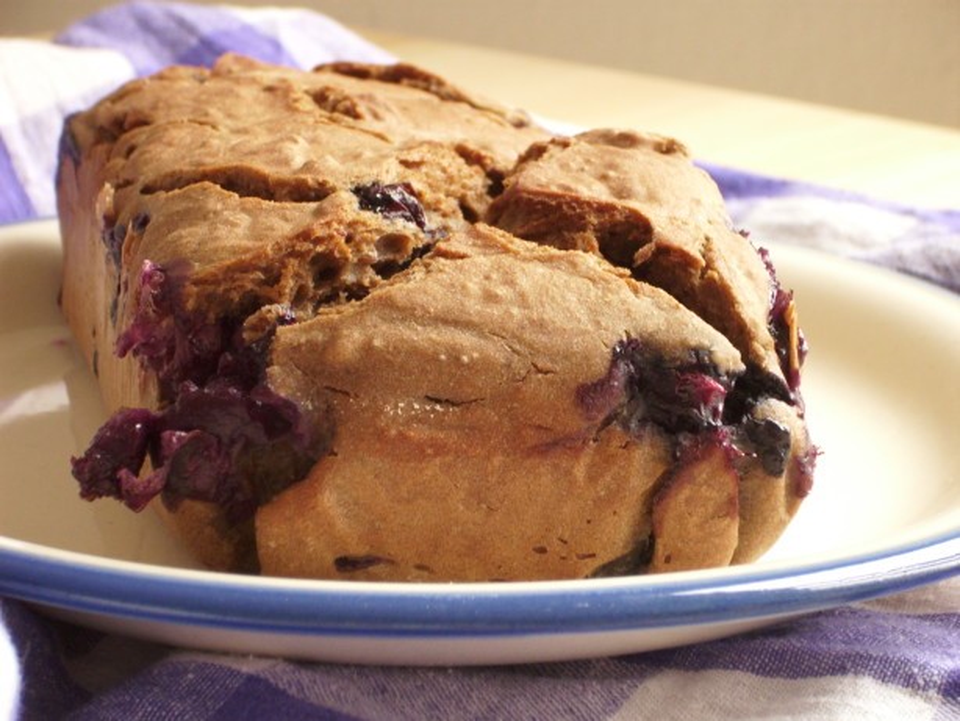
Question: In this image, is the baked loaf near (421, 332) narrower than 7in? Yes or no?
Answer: Yes.

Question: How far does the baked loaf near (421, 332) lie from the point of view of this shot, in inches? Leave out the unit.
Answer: 13.4

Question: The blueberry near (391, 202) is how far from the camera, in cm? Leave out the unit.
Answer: 37.8

